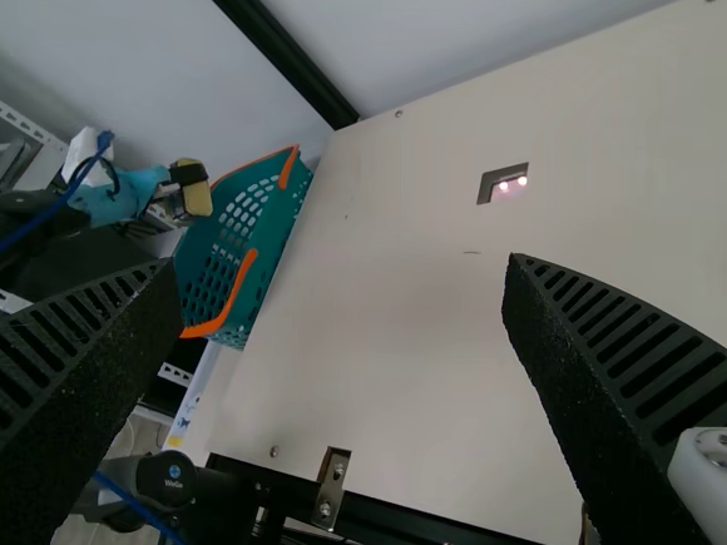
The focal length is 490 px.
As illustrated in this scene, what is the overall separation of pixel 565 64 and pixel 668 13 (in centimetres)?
12.1

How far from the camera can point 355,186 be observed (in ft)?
2.63

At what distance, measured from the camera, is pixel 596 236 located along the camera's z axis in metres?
0.48

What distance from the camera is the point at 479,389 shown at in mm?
479

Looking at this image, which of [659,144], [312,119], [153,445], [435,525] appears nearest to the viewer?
[435,525]

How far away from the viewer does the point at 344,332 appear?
0.64 metres

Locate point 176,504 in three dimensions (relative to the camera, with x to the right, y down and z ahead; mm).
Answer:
(-197, 244, 515)

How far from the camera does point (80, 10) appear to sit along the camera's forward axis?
92.7 centimetres

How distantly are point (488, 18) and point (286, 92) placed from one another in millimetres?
417

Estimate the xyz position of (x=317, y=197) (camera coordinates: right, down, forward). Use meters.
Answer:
(-0.079, -0.130, 0.858)

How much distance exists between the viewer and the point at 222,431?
69.7cm

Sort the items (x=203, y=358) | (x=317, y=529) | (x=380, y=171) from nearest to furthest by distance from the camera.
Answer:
1. (x=317, y=529)
2. (x=380, y=171)
3. (x=203, y=358)

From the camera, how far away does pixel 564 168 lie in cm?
54.9

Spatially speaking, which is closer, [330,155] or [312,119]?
[330,155]

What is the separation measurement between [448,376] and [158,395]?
1.27 m

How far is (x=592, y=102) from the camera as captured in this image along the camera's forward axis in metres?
0.57

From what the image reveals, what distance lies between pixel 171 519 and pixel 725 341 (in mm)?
550

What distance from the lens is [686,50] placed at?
0.52m

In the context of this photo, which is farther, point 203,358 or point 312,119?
point 203,358

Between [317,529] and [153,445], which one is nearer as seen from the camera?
[317,529]

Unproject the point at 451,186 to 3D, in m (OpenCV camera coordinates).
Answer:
(0.118, -0.115, 0.655)

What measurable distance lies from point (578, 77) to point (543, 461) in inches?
18.32

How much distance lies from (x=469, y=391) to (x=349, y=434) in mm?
153
